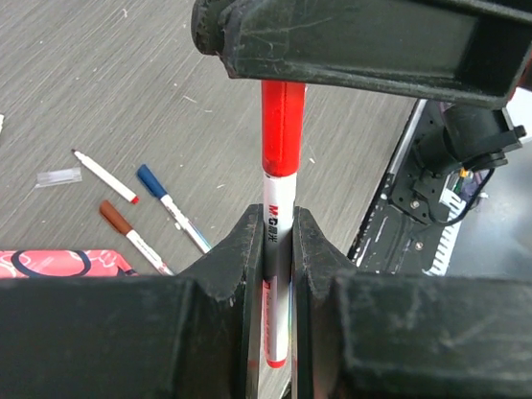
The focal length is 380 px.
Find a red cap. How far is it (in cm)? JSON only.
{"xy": [283, 97], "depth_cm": 10.0}
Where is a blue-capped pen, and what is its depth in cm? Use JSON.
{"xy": [147, 177], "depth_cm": 40.7}
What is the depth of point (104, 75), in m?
0.434
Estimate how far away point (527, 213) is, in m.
0.580
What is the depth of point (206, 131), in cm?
45.4
